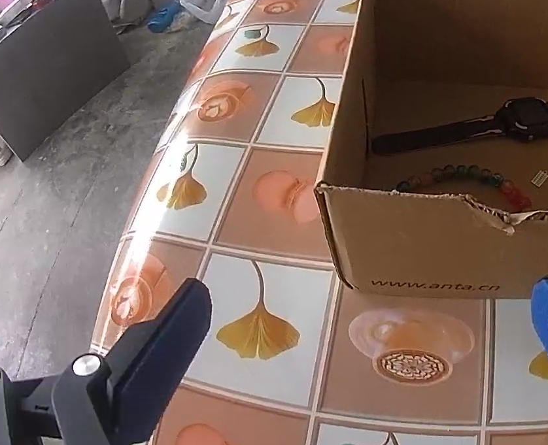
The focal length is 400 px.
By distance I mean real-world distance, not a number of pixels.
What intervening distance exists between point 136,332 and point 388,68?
1.072 ft

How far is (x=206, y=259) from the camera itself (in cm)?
29.2

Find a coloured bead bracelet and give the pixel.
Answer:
[468,181]

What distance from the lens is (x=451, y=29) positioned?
11.21 inches

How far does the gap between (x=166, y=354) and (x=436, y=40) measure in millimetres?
322

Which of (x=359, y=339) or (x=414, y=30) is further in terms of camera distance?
(x=414, y=30)

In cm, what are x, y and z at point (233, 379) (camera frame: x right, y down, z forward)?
(-2.9, 9.9, 24.2)

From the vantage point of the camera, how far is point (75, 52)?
1166mm

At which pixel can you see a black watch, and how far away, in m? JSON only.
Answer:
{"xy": [507, 125], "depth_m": 0.275}

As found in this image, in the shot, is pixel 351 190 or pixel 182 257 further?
pixel 182 257

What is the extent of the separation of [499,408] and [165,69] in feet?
4.511

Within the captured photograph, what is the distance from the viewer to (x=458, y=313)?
0.743ft

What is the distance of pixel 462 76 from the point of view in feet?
1.046

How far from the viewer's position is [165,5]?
1.547m

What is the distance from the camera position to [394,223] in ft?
0.550

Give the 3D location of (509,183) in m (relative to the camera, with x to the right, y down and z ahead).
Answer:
(0.167, -0.026, 0.252)

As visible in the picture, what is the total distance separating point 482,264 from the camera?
184mm

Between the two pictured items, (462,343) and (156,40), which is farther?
(156,40)

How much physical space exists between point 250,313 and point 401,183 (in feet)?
0.462

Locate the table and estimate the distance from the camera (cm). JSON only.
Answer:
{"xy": [409, 410], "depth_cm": 20.5}
